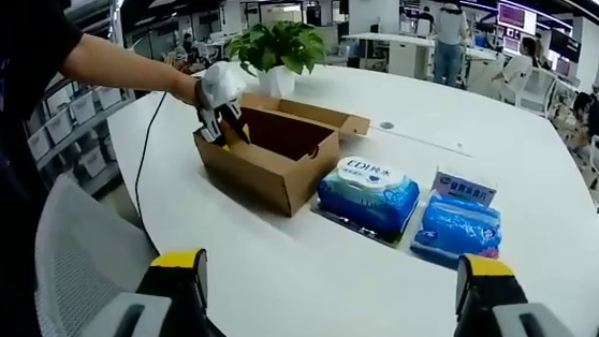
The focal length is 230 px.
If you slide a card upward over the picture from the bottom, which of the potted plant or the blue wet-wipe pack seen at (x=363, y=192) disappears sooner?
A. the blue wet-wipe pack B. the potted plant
A
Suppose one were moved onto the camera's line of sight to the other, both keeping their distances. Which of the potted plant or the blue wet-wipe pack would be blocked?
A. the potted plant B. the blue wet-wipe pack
A
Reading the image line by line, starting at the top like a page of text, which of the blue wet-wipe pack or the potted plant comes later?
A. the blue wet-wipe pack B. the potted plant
A
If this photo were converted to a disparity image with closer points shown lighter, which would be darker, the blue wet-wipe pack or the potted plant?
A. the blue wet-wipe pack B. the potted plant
B
